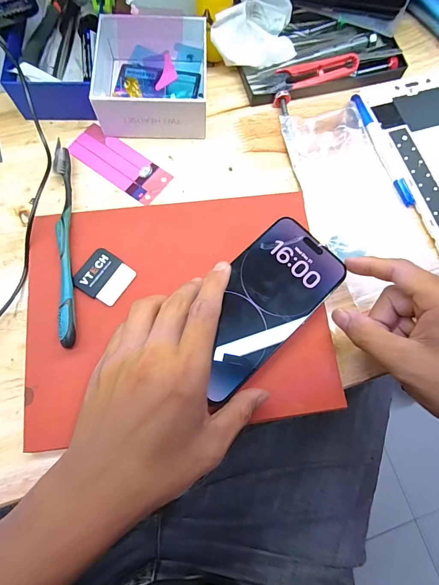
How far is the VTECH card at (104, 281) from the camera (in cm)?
27.8
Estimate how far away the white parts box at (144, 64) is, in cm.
31.8
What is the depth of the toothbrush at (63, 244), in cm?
28.2
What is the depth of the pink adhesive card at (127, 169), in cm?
31.8
